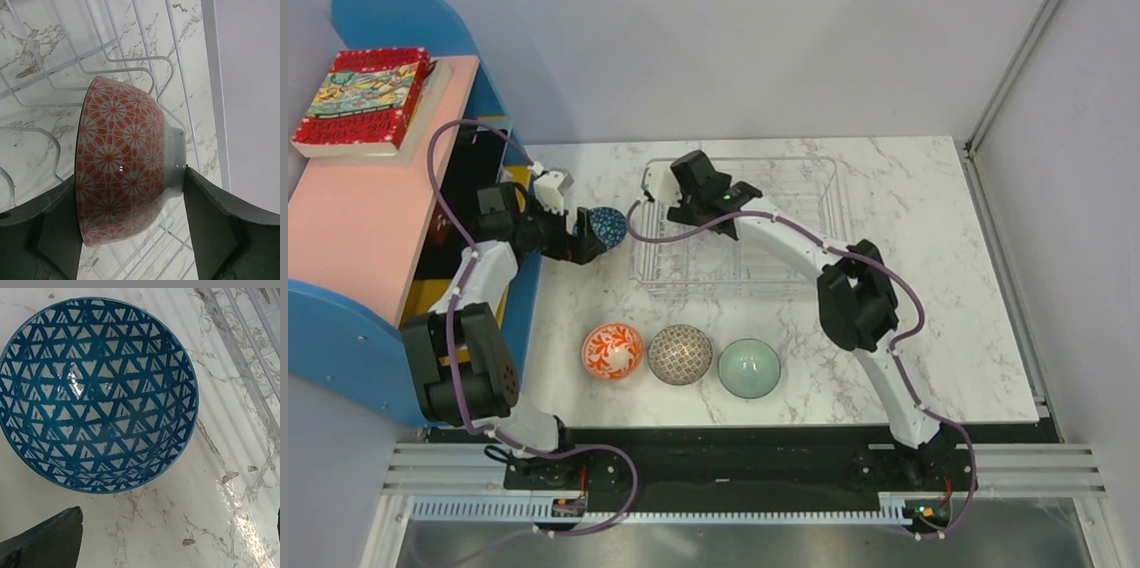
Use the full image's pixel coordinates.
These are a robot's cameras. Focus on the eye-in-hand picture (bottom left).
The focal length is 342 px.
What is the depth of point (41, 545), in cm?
10.7
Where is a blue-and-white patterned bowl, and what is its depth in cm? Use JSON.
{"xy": [97, 393], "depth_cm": 24.7}
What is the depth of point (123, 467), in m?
0.232
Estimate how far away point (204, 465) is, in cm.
27.3
